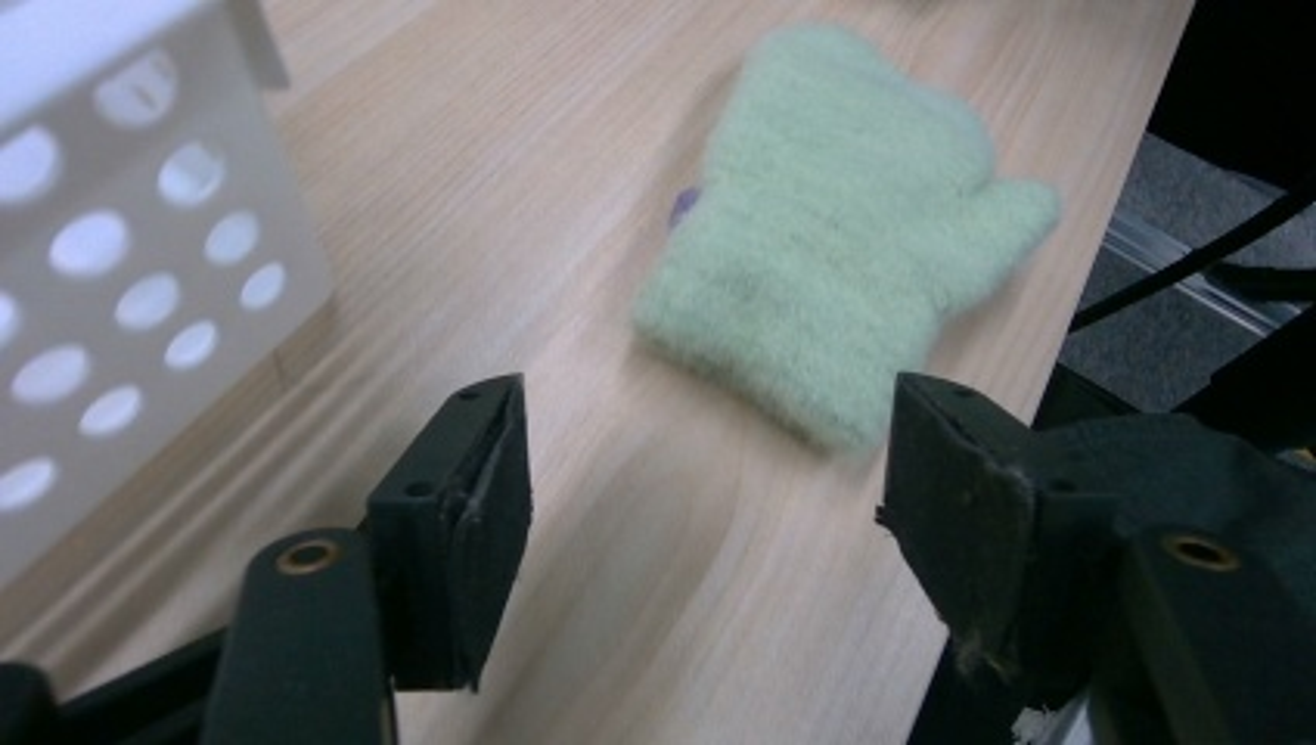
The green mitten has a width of 0.063 m.
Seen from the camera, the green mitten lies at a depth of 0.148 m.
